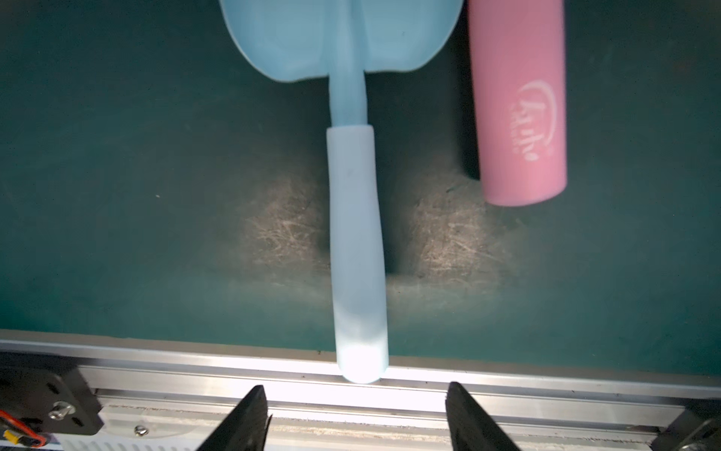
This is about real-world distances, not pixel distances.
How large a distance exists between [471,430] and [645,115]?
126 millimetres

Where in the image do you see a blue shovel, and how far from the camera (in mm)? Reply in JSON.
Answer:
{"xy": [357, 234], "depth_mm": 107}

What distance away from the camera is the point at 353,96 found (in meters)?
0.090

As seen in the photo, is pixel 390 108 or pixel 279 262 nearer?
pixel 390 108

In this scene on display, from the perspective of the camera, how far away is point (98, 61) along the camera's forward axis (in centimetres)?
9.7

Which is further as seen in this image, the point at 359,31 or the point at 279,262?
the point at 279,262

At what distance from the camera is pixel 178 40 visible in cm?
9.3

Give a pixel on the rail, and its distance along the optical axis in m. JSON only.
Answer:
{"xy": [545, 386], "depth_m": 0.165}

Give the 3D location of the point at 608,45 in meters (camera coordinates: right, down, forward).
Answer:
(0.087, -0.063, 0.088)

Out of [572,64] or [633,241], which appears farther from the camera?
[633,241]

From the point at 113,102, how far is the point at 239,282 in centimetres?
9.1

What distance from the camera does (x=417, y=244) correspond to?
4.96 inches

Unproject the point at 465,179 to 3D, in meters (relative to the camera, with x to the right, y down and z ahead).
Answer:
(0.047, -0.024, 0.110)

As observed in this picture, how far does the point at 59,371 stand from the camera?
0.167m

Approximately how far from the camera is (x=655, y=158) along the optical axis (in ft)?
0.338

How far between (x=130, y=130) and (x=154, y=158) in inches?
0.51

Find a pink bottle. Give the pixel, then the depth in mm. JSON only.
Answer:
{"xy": [519, 97], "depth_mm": 81}

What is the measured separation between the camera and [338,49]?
8.4 centimetres

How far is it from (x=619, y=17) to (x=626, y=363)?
0.178m

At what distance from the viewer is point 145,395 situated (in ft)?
0.625
